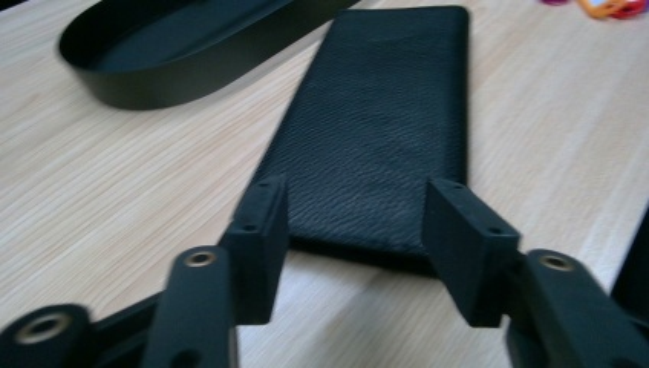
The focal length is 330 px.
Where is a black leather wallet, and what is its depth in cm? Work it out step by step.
Position in the image: (371, 135)
Edge pixels: (288, 108), (466, 146)
Apparent size = sqrt((466 - 288)**2 + (146 - 108)**2) = 182 px
Physical size ~ 9.4 cm
Depth = focal length * physical size / apparent size = 330 * 9.4 / 182 = 17.0 cm
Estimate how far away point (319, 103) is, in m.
0.183
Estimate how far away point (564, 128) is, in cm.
17.2
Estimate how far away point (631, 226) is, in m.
0.135
